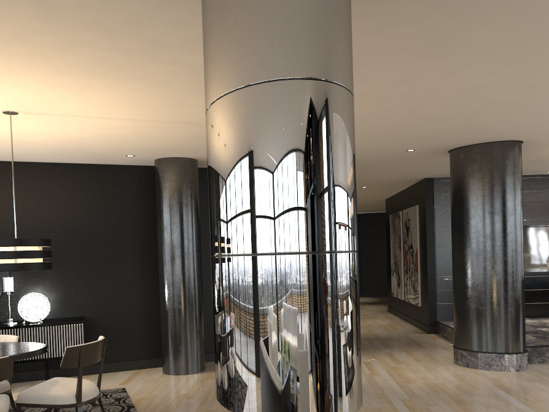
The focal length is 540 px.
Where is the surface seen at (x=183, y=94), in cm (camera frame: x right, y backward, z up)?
(-70, -432, 85)

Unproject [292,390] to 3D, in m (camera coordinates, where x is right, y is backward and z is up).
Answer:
(0.06, -1.81, -0.63)

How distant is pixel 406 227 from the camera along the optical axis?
1079 centimetres

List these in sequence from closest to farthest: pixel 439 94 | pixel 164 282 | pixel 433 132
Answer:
pixel 439 94 → pixel 433 132 → pixel 164 282

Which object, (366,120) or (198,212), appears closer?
(366,120)

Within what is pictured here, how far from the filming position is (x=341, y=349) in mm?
1869

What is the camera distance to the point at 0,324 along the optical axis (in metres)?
6.32

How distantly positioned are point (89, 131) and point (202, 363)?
3207 mm

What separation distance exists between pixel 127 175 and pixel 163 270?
1.42m

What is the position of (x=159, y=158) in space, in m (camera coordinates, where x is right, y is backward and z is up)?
(-1.44, -6.95, 0.58)

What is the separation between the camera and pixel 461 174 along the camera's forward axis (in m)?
6.74

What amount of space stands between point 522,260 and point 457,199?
41.7 inches

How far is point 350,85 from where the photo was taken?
6.81 feet

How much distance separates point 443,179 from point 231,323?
8.16m

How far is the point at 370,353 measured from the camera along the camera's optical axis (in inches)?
302

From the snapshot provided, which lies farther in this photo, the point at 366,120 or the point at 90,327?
the point at 90,327

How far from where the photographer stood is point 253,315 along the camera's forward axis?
1.90 metres

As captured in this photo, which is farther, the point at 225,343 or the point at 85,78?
the point at 85,78

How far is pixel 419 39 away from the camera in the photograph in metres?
3.35

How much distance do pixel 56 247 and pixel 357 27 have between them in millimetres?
5195

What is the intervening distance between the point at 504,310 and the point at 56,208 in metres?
5.67

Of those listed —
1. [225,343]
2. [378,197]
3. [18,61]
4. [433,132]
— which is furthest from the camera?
[378,197]

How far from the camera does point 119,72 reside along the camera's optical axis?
12.4ft
